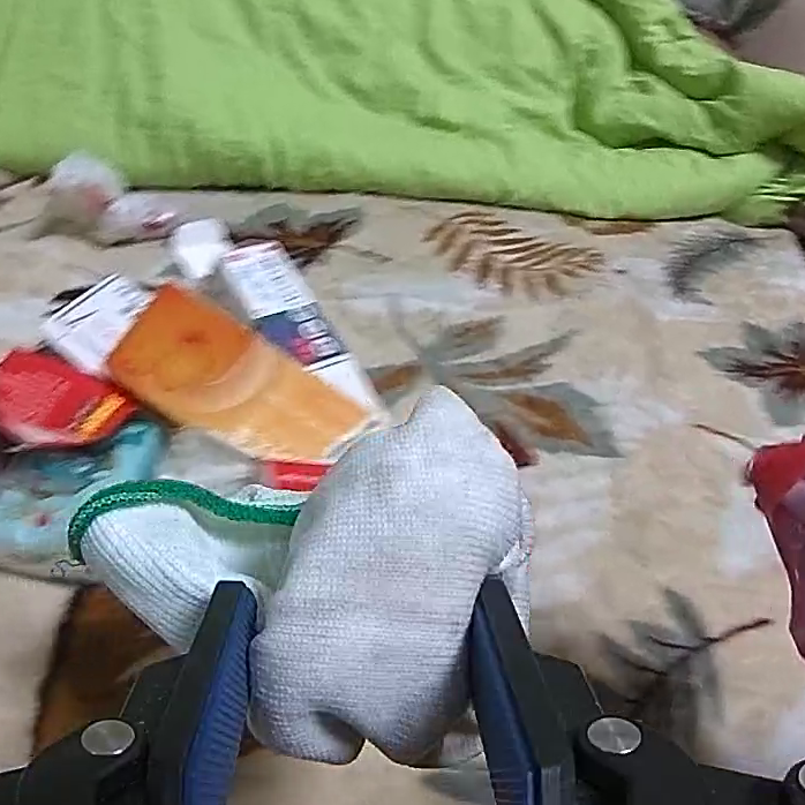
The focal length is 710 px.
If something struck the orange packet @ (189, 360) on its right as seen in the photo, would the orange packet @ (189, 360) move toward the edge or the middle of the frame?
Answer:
The edge
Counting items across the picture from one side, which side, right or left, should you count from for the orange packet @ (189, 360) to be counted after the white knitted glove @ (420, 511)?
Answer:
Right
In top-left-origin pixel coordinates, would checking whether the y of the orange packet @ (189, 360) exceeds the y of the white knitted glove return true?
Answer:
No
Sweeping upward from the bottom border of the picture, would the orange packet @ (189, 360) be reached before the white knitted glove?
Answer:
No
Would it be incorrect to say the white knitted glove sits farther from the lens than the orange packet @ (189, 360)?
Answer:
Yes
